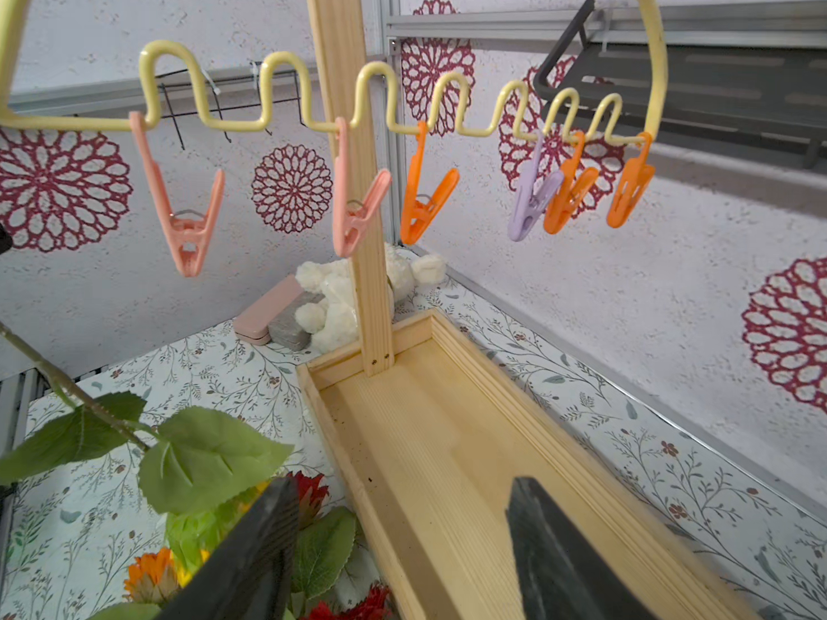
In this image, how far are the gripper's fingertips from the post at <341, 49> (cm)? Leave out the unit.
33.8
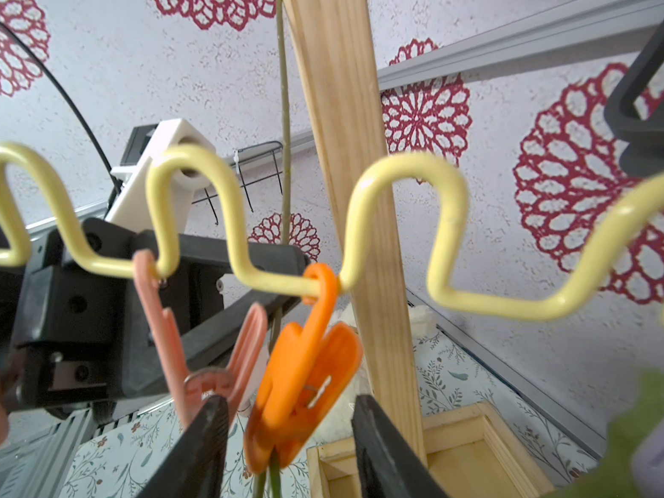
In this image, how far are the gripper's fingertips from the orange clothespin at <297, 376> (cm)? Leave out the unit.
2.2
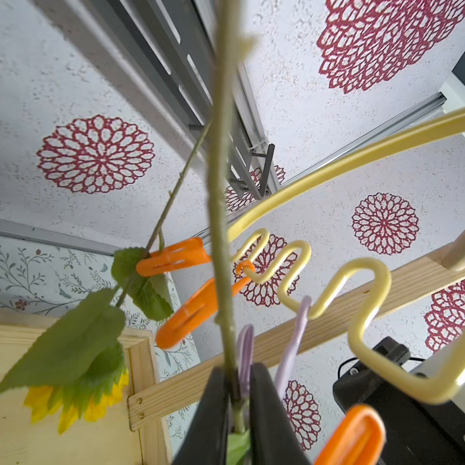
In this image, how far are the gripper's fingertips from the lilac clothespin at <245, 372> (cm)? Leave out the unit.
2.7
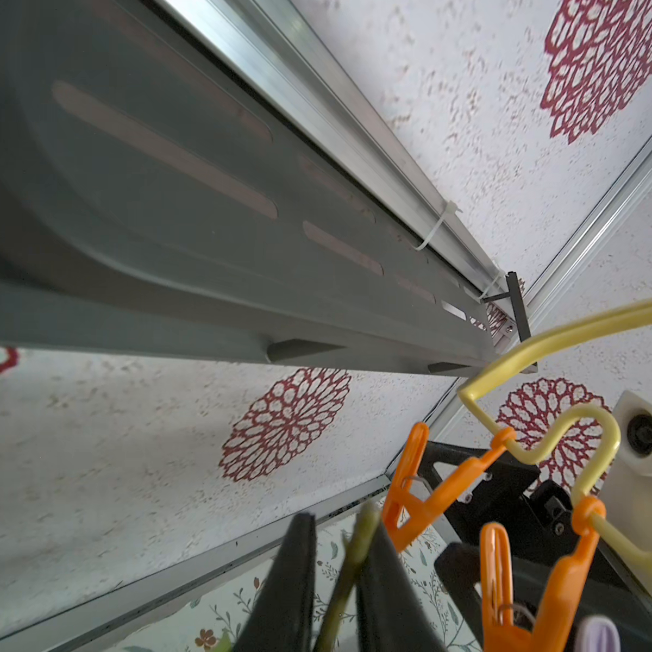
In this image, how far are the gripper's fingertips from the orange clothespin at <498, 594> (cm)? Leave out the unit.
8.6
